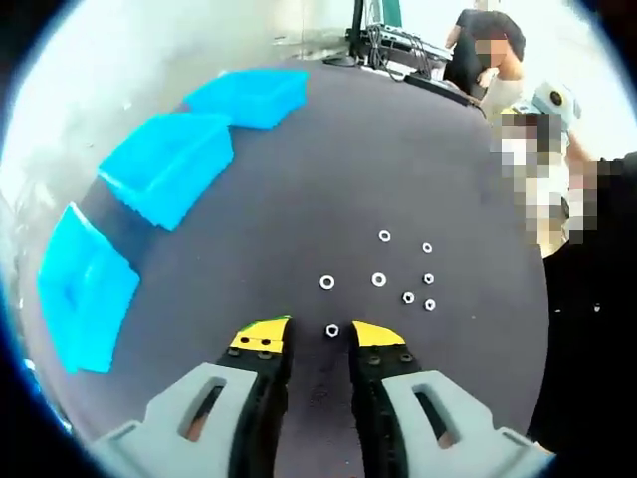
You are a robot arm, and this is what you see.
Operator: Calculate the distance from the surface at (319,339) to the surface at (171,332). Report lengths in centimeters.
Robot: 10.8
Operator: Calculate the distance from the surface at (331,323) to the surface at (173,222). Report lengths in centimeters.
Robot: 15.7
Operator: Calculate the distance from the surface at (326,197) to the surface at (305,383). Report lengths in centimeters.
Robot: 14.6
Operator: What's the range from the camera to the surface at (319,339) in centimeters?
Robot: 12.0
